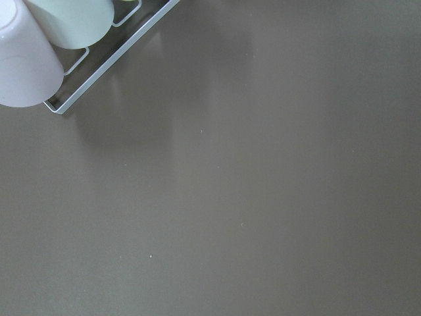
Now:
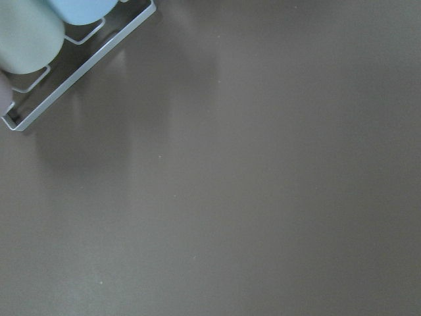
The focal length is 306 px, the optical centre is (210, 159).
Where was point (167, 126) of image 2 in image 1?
[206, 101]
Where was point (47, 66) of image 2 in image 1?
[86, 49]
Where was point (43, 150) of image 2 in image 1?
[83, 132]
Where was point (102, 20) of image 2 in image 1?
[138, 1]
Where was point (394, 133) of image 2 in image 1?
out of view
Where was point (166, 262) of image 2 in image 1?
[213, 231]
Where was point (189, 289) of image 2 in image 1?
[238, 255]
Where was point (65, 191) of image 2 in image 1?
[108, 171]
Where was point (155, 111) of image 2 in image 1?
[194, 87]
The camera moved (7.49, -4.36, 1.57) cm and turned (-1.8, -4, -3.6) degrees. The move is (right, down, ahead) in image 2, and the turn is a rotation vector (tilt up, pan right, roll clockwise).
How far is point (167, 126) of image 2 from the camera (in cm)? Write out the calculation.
In image 1: (206, 101)
Lens distortion: small
With the camera's turn undone = (206, 101) rotated by (1.8, 4, 3.6) degrees = (231, 91)
Shift in x = 231 - 167 = 64 px
Pixels from centre = 231 - 210 = 21 px
Depth = (focal length × move right - pixels from centre × move ahead) / shift = (306 × 7.49 - 21 × 1.57) / 64 = (2291.94 - 32.97) / 64 = 2258.97 / 64 = 35.3 cm
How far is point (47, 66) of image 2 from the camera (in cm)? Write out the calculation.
In image 1: (86, 49)
Lens distortion: small
With the camera's turn undone = (86, 49) rotated by (1.8, 4, 3.6) degrees = (116, 34)
Shift in x = 116 - 47 = 69 px
Pixels from centre = 116 - 210 = -94 px
Depth = (focal length × move right - pixels from centre × move ahead) / shift = (306 × 7.49 - (-94) × 1.57) / 69 = (2291.94 - (-147.58)) / 69 = 2439.52 / 69 = 35.4 cm
